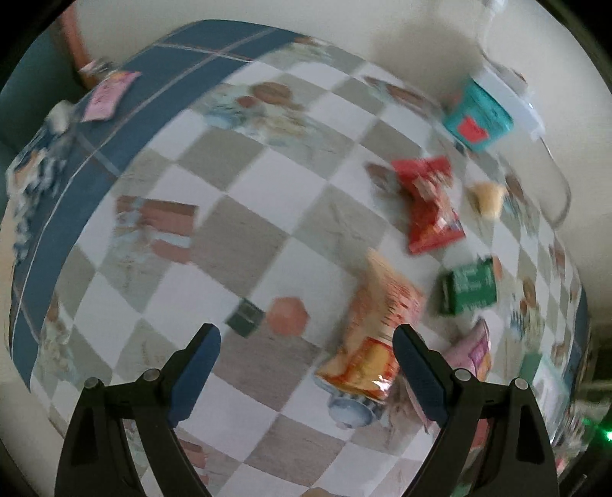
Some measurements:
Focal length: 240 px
Question: How much farther away does the point at (356, 347) sit than the point at (437, 367)?
Answer: 73 mm

Question: How much farther away does the point at (381, 112) sit than the point at (202, 197)?
Answer: 54 mm

Question: How much farther away does the point at (398, 130) sit than the point at (176, 409)?
Answer: 173 mm

Question: From where this photo was taken, how far away is the point at (409, 331)?
Answer: 95 mm

Question: how far apart the point at (202, 197) and the point at (398, 130)
Answer: 227 mm

